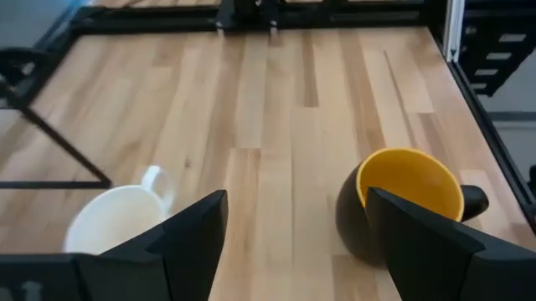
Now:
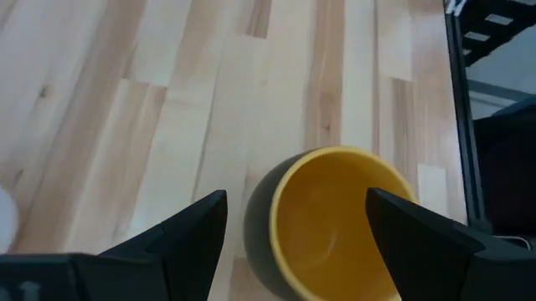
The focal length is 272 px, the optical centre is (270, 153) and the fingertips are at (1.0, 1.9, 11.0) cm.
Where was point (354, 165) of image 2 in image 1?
[405, 165]
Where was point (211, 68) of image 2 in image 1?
[286, 131]
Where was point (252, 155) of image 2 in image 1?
[326, 182]
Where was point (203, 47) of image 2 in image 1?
[278, 119]
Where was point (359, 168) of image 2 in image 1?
[410, 166]
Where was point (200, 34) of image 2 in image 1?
[274, 112]
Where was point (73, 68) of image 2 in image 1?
[201, 146]
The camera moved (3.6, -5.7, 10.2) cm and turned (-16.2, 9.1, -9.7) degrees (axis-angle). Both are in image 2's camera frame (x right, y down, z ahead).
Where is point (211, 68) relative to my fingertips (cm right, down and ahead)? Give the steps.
In image 1: (286, 131)
Lens distortion: small
Without the rotation = (286, 131) rotated by (16.2, -9.1, 9.7) degrees = (253, 49)
Shift in x = 253 - 211 = 42 px
Pixels from centre = 253 - 270 = -17 px
Depth = (focal length × move right - pixels from centre × move ahead) / shift = (272 × 3.6 - (-17) × 10.2) / 42 = (979.2 - (-173.4)) / 42 = 1152.6 / 42 = 27.4 cm
Right of the camera = (x - centre x) × depth / focal length = (211 - 270) × 27.4 / 272 = -5.9 cm
Down from the camera = (y - centre y) × depth / focal length = (68 - 153) × 27.4 / 272 = -8.6 cm
From the fingertips = (right, down, depth) - fingertips = (-5.9, -8.6, 27.4) - (1.0, 1.9, 11.0) = (-6.9, -10.5, 16.4) cm
Between the fingers? no
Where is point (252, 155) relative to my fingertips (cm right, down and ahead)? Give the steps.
In image 1: (326, 182)
Lens distortion: small
Without the rotation = (326, 182) rotated by (16.2, -9.1, 9.7) degrees = (283, 110)
Shift in y = 110 - 155 = -45 px
Pixels from centre = 110 - 153 = -43 px
Depth = (focal length × move down - pixels from centre × move ahead) / shift = (272 × (-5.7) - (-43) × 10.2) / (-45) = (-1550.4 - (-438.6)) / (-45) = -1111.8 / (-45) = 24.7 cm
Right of the camera = (x - centre x) × depth / focal length = (252 - 270) × 24.7 / 272 = -1.6 cm
Down from the camera = (y - centre y) × depth / focal length = (155 - 153) × 24.7 / 272 = 0.2 cm
From the fingertips = (right, down, depth) - fingertips = (-1.6, 0.2, 24.7) - (1.0, 1.9, 11.0) = (-2.6, -1.7, 13.7) cm
Between the fingers? no
